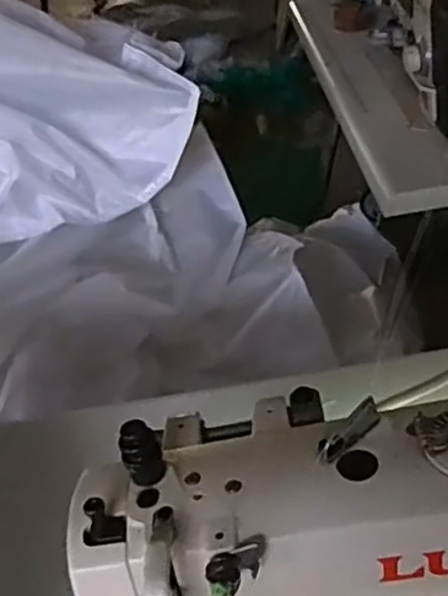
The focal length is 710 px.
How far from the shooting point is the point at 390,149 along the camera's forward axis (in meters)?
1.30

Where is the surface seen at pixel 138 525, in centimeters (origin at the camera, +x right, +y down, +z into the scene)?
(-4.1, 11.2, 35.1)

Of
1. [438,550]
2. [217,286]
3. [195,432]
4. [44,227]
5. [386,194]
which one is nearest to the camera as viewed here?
[438,550]

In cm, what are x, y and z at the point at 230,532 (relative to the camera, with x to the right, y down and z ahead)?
(0.4, 11.4, 33.9)

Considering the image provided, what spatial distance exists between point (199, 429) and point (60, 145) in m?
0.87

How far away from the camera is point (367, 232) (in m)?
1.59

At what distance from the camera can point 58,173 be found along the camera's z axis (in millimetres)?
1201

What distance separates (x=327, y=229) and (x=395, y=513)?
1.37 meters

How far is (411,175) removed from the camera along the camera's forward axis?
4.040 feet

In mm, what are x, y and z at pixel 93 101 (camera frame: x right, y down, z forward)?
(-204, -317, 1218)

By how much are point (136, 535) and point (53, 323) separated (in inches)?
31.58

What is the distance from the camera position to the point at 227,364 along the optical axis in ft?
4.16

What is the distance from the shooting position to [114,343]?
115.9cm

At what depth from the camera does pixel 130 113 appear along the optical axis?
124.4cm

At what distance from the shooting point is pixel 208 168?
1.59 meters

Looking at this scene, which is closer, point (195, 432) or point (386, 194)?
point (195, 432)

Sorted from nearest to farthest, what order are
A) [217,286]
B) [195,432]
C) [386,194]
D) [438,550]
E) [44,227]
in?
[438,550]
[195,432]
[386,194]
[44,227]
[217,286]

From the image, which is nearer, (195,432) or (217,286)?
(195,432)

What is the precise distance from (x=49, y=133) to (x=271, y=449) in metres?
0.92

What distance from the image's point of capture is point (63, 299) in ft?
3.86

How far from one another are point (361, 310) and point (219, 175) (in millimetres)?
473

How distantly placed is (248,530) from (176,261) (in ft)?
3.82
